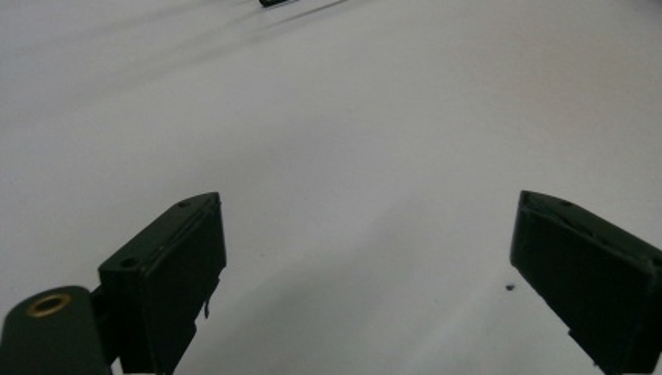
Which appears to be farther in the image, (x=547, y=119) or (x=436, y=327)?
(x=547, y=119)

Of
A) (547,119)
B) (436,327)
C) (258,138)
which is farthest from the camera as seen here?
(547,119)

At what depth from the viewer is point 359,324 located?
127 millimetres

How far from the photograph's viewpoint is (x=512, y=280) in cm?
14.1

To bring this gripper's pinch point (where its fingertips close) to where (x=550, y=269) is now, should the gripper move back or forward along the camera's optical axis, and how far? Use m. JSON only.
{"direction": "back", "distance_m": 0.034}

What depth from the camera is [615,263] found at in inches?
2.47

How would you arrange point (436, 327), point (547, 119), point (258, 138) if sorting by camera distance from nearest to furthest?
1. point (436, 327)
2. point (258, 138)
3. point (547, 119)

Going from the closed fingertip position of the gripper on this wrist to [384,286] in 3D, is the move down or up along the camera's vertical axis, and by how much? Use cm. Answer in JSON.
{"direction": "down", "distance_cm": 3.2}

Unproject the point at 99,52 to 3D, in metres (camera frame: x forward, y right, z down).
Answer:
(0.211, -0.146, -0.085)

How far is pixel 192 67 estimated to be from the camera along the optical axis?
0.208m

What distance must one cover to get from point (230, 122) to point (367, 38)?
0.121 metres

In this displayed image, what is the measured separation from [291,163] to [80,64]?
0.489 ft

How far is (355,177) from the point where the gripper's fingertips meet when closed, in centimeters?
5.5

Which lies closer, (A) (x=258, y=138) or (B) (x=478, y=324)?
(B) (x=478, y=324)

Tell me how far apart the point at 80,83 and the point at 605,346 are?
253 mm

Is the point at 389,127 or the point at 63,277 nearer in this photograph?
the point at 63,277

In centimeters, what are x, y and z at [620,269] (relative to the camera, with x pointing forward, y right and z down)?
(6.2, 5.3, 1.5)

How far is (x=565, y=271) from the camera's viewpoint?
75 millimetres

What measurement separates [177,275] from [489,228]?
0.135m

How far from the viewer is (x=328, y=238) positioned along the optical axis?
14.7 centimetres

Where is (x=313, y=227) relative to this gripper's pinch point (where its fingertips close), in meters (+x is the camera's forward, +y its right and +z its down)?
(0.036, -0.018, 0.010)

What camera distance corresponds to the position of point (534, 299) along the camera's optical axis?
13.7 centimetres

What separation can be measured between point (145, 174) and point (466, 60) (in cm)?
21.0

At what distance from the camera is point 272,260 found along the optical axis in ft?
0.459

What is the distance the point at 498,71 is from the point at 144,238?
23.5cm

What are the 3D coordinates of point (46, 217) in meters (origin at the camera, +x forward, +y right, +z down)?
(0.144, -0.122, 0.013)

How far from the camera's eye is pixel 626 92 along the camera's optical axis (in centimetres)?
22.2
